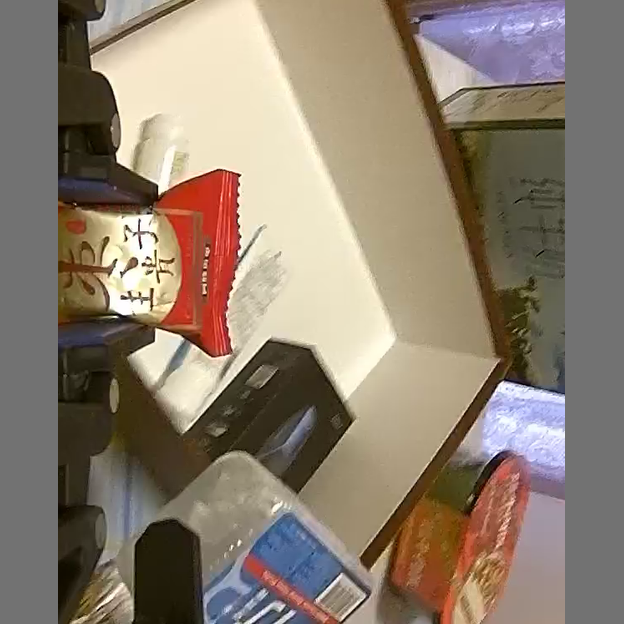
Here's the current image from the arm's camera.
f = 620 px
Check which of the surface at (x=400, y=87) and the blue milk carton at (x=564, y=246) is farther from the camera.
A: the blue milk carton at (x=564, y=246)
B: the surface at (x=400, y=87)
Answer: A
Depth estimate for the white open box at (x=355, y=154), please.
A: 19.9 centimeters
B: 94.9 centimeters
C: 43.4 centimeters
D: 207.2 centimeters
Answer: C
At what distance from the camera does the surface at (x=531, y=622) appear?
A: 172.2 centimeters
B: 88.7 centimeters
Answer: B
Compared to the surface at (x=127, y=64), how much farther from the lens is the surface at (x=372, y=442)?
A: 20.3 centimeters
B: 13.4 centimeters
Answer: B
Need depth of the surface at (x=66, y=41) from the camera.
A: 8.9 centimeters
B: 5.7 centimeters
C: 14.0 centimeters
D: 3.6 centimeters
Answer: A
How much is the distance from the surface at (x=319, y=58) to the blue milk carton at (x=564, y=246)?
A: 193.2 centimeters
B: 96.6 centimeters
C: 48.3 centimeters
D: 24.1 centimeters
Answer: D
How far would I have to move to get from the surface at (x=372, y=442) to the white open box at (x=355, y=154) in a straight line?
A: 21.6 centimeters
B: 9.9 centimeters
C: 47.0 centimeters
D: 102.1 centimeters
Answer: A
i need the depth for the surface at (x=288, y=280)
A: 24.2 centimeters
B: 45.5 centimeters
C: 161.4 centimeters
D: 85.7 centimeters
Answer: B
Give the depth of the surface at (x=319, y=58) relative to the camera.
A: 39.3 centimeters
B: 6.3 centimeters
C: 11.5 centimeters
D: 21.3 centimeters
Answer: A
